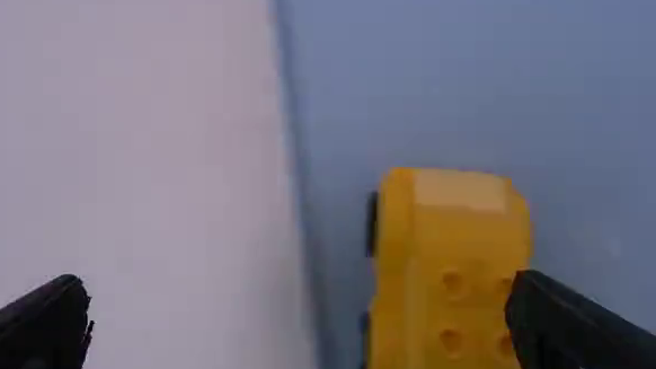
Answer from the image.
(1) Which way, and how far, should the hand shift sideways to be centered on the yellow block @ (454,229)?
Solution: 5.1 centimeters to the right
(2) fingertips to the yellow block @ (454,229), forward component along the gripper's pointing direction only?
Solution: 4.8 centimeters
